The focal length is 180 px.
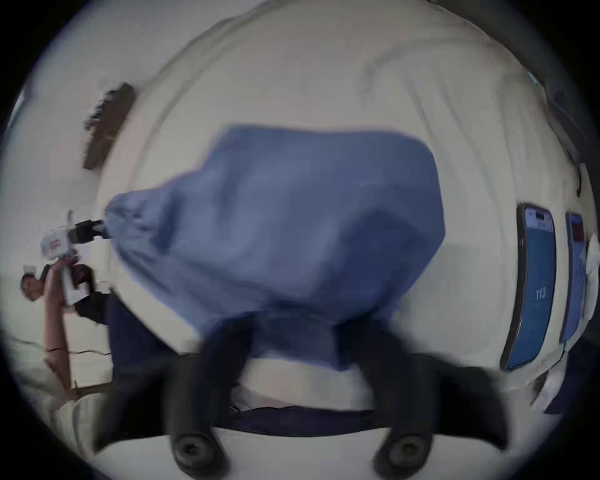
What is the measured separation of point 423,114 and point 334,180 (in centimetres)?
11.2

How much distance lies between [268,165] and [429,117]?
155 mm

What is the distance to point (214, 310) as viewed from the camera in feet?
0.48

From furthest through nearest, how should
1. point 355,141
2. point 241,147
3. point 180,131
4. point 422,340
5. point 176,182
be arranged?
point 180,131 → point 176,182 → point 241,147 → point 355,141 → point 422,340

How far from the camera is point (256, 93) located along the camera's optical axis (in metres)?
0.16

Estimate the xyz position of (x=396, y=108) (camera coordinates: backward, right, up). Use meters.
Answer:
(-0.115, 0.087, 0.118)

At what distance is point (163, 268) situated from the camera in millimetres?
173

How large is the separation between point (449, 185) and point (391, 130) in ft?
0.21

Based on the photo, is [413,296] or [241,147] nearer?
[413,296]

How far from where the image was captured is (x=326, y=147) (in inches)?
5.01

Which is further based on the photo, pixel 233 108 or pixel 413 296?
pixel 233 108

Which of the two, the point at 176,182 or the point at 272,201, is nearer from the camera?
the point at 272,201

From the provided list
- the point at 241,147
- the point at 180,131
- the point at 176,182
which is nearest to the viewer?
the point at 241,147

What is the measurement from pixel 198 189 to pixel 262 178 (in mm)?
84

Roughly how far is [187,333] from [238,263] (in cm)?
13.1

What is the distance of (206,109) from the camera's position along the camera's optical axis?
0.631 feet

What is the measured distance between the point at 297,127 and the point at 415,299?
16.9cm

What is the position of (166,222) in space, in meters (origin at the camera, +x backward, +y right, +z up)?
(-0.181, -0.166, 0.022)

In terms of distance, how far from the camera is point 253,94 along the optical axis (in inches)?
6.44

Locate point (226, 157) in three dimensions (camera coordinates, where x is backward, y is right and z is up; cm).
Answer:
(-16.1, -7.6, 8.5)

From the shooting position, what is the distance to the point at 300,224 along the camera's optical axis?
12.8 cm

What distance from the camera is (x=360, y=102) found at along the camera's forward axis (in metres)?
0.12

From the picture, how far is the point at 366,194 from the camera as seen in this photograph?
4.58 inches
